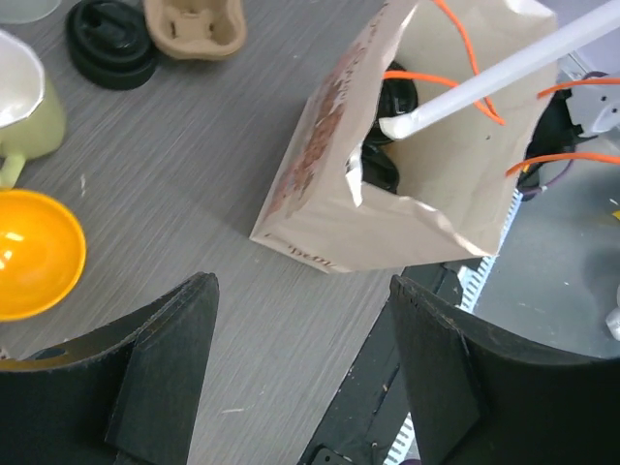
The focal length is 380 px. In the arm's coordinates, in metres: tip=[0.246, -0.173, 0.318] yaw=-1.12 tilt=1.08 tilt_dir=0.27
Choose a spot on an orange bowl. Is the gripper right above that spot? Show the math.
Orange bowl: pixel (34, 254)
Going straight down, the gripper lands at: (217, 295)
Error right in the picture ≈ -0.175 m
Error up in the picture ≈ 0.036 m
Picture right, in the arm's axes = (cos(yaw), sin(yaw)) = (cos(-1.12), sin(-1.12)) = (0.436, -0.900)
Picture up, in the arm's axes = (-sin(yaw), cos(yaw)) = (0.900, 0.436)
Move = error right · picture right + error up · picture up = -0.175 · (0.436, -0.900) + 0.036 · (0.900, 0.436) = (-0.044, 0.173) m
New position = tip + move = (0.246, -0.173) + (-0.044, 0.173) = (0.202, 0.000) m
Distance to move = √((-0.044)² + 0.173²) = 0.179 m
Lined up (within 0.02 m)? 0.179 ≥ 0.02, so no
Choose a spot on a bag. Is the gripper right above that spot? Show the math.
Bag: pixel (407, 228)
Going straight down, the gripper lands at: (217, 295)
Error right in the picture ≈ 0.101 m
Error up in the picture ≈ 0.042 m
Picture right, in the arm's axes = (cos(yaw), sin(yaw)) = (cos(-1.12), sin(-1.12)) = (0.436, -0.900)
Picture up, in the arm's axes = (-sin(yaw), cos(yaw)) = (0.900, 0.436)
Move = error right · picture right + error up · picture up = 0.101 · (0.436, -0.900) + 0.042 · (0.900, 0.436) = (0.082, -0.073) m
New position = tip + move = (0.246, -0.173) + (0.082, -0.073) = (0.328, -0.246) m
Distance to move = √(0.082² + (-0.073)²) = 0.110 m
Lined up (within 0.02 m)? 0.110 ≥ 0.02, so no
